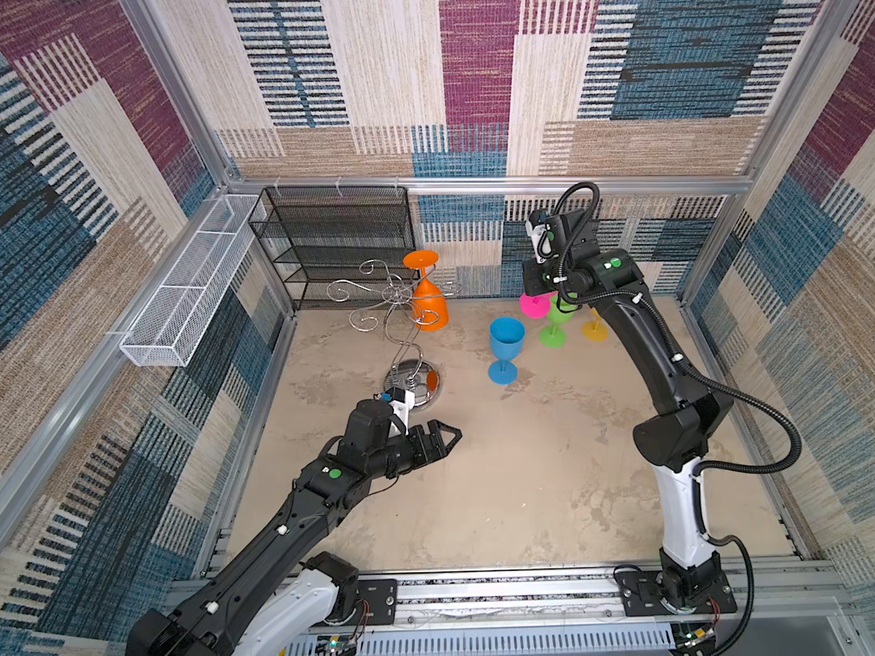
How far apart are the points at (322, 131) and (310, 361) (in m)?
0.56
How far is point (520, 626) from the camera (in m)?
0.73
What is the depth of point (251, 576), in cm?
45.1
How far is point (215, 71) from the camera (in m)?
0.79
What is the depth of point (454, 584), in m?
0.78
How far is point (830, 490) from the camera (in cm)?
78.7
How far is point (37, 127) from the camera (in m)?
0.55
